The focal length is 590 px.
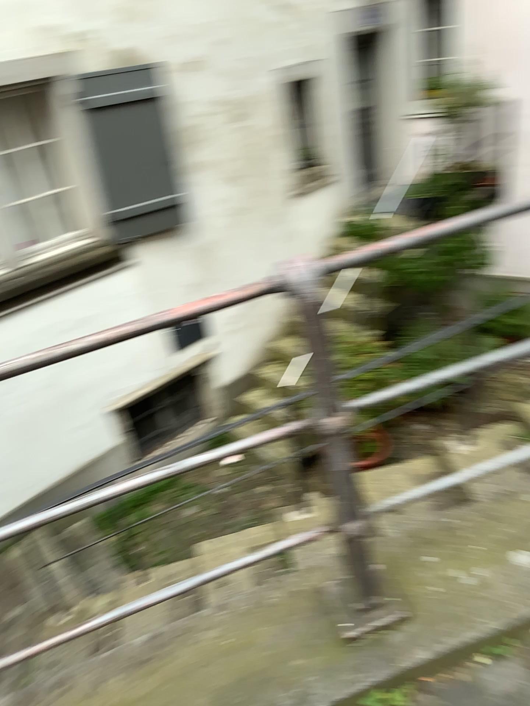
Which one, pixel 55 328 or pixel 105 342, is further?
pixel 55 328

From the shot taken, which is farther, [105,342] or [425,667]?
[425,667]

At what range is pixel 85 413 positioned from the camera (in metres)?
4.77

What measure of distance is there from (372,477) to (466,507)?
1922 millimetres

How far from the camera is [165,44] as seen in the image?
174 inches

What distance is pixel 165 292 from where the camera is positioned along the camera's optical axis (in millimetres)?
4906

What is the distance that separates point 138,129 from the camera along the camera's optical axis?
435 cm

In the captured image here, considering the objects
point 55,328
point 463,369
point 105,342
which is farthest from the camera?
point 55,328

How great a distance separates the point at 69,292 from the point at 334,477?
3.53 m

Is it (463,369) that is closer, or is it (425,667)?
(463,369)

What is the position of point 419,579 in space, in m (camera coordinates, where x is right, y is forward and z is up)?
(0.41, 1.55, -0.60)

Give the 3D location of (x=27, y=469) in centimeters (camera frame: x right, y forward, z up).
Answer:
(-182, 446, -90)

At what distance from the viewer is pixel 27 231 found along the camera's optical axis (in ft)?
14.3

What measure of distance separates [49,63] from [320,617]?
3.83 metres

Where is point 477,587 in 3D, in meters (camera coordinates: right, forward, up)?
(0.54, 1.50, -0.61)

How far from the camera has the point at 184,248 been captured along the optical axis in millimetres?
4934

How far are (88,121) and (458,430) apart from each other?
10.8 feet

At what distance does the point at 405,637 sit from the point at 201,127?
4.31m

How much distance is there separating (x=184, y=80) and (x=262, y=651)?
4.29 meters

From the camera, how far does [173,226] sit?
15.7 ft

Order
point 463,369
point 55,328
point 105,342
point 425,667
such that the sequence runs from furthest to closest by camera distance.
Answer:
point 55,328
point 425,667
point 463,369
point 105,342

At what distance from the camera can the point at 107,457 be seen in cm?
497

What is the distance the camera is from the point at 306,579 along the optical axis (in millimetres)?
1629
